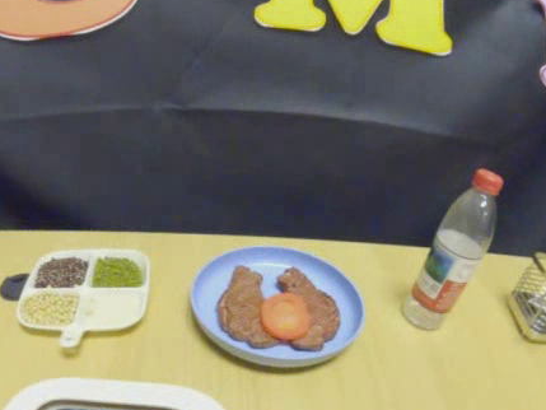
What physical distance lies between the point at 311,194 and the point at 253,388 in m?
0.449

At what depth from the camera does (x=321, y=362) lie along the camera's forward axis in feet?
1.341

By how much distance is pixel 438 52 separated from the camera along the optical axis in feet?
2.169

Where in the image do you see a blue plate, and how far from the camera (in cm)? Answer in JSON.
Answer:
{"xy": [276, 353], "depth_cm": 40.1}

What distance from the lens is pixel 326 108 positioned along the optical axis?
0.684 meters

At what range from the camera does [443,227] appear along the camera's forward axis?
449 mm

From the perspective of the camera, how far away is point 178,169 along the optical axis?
2.205 feet

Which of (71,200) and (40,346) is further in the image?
(71,200)

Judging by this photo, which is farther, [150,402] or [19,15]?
[19,15]

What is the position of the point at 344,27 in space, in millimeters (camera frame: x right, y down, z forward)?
(139, -352, 629)

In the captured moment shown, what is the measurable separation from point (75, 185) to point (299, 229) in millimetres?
408

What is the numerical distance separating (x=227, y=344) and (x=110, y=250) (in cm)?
24.1

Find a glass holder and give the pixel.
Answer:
(544, 297)

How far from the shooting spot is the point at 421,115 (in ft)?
2.331

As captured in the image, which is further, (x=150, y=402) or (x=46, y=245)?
(x=46, y=245)

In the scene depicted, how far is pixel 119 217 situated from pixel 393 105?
539 mm

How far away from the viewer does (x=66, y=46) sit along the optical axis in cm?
54.2

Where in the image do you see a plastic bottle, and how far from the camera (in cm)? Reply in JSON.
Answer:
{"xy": [452, 255], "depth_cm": 43.9}

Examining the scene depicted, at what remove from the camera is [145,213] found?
685 mm

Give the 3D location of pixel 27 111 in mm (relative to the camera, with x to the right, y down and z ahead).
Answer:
(-372, -196, 560)
